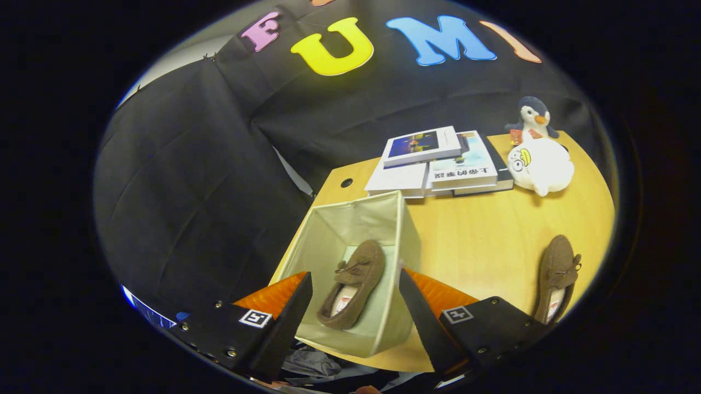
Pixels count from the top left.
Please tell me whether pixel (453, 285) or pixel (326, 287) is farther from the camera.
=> pixel (326, 287)
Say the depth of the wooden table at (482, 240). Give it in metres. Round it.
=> 0.30
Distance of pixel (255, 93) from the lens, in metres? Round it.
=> 0.64
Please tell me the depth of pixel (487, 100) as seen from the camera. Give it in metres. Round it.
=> 0.43
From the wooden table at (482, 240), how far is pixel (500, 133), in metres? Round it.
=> 0.58
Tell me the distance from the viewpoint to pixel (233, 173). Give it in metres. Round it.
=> 0.72
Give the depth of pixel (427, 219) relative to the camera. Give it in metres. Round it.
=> 0.41
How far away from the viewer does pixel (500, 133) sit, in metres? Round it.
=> 0.51
